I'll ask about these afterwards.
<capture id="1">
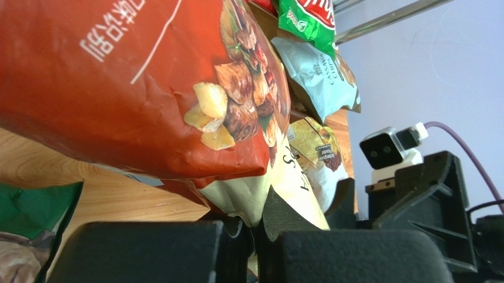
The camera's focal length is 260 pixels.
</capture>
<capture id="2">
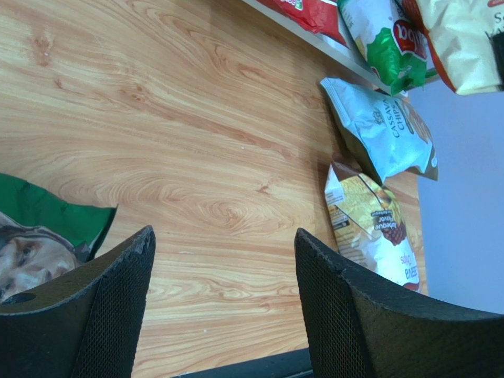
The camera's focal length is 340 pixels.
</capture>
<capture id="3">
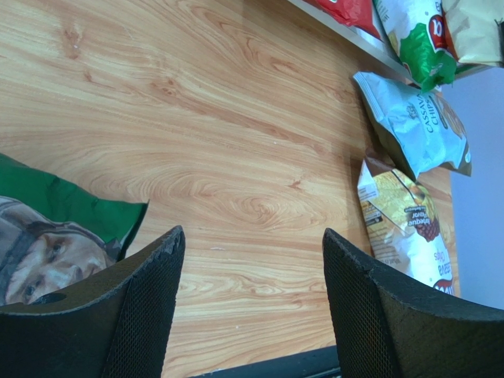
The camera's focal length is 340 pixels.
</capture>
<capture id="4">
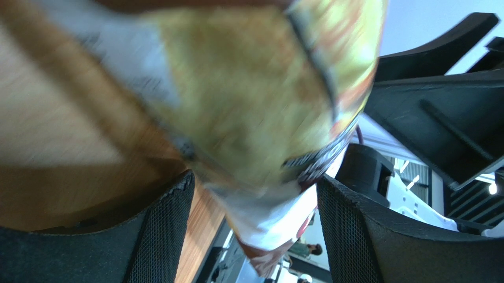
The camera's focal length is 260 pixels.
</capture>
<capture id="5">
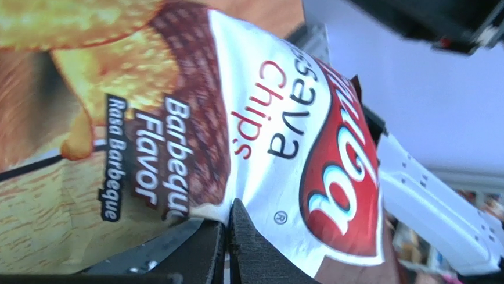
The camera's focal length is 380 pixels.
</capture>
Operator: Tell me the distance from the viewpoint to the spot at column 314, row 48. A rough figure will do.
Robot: Relative to the camera, the spot at column 314, row 48 sits at a depth of 647 mm.
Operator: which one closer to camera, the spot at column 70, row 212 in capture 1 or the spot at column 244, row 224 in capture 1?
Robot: The spot at column 70, row 212 in capture 1 and the spot at column 244, row 224 in capture 1 differ in depth, and the closer of them is the spot at column 244, row 224 in capture 1.
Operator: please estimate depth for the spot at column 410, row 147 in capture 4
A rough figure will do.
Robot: From the lens, the spot at column 410, row 147 in capture 4 is about 147 mm away.
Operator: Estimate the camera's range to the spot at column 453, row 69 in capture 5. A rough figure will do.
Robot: Seen from the camera, the spot at column 453, row 69 in capture 5 lies at a depth of 624 mm.
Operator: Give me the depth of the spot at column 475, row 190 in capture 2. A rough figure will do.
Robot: The camera's distance to the spot at column 475, row 190 in capture 2 comes out to 760 mm.
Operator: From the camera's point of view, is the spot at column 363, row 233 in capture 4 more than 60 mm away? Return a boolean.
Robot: True
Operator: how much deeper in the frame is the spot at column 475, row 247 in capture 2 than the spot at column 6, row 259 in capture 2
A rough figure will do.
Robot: The depth offset of the spot at column 475, row 247 in capture 2 relative to the spot at column 6, row 259 in capture 2 is 562 mm.
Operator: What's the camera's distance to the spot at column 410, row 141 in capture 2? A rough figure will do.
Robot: Relative to the camera, the spot at column 410, row 141 in capture 2 sits at a depth of 556 mm.
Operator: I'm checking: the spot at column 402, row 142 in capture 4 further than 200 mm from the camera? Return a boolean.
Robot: False
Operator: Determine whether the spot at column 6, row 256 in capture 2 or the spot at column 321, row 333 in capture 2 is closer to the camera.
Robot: Comparing how far the spot at column 6, row 256 in capture 2 and the spot at column 321, row 333 in capture 2 are from the camera, the nearer is the spot at column 321, row 333 in capture 2.
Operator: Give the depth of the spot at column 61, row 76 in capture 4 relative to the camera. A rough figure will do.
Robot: The spot at column 61, row 76 in capture 4 appears at a camera distance of 71 mm.
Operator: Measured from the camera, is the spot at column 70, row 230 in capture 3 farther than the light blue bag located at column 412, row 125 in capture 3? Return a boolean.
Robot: False
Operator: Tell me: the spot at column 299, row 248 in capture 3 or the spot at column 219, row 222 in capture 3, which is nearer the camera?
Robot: Depth-wise, of the spot at column 299, row 248 in capture 3 and the spot at column 219, row 222 in capture 3, the nearer is the spot at column 219, row 222 in capture 3.
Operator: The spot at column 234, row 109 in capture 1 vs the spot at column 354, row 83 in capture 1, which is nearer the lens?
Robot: Looking at the spot at column 234, row 109 in capture 1 and the spot at column 354, row 83 in capture 1, the camera sits closer to the spot at column 234, row 109 in capture 1.
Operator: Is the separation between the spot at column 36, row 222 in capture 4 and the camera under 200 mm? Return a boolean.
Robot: True
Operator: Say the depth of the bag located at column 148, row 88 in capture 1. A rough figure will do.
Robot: The camera sees the bag located at column 148, row 88 in capture 1 at a depth of 68 mm.
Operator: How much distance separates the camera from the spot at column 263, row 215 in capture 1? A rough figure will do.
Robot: From where the picture was taken, the spot at column 263, row 215 in capture 1 is about 84 mm away.
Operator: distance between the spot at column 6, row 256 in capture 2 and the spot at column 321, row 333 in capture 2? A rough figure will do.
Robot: The actual distance between the spot at column 6, row 256 in capture 2 and the spot at column 321, row 333 in capture 2 is close to 181 mm.
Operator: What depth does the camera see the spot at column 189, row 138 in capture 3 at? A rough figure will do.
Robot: The photo places the spot at column 189, row 138 in capture 3 at a depth of 347 mm.
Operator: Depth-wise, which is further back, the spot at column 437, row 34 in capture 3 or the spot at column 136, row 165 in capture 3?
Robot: Between the spot at column 437, row 34 in capture 3 and the spot at column 136, row 165 in capture 3, the object deeper in the scene is the spot at column 437, row 34 in capture 3.
